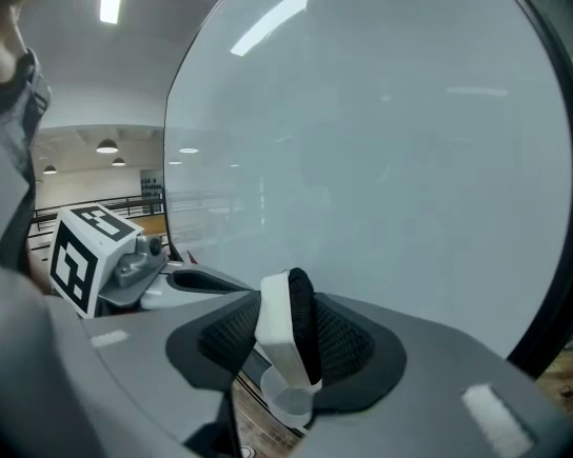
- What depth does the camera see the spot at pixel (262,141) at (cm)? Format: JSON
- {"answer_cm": 18.5}
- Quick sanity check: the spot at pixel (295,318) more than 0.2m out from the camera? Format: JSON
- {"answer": false}
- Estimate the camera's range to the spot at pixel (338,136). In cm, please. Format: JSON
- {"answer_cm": 12.0}
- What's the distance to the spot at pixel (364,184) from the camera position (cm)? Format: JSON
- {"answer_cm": 11.5}
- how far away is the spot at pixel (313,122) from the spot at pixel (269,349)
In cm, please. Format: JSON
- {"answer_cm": 19.2}
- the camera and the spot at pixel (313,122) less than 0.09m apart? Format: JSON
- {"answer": false}
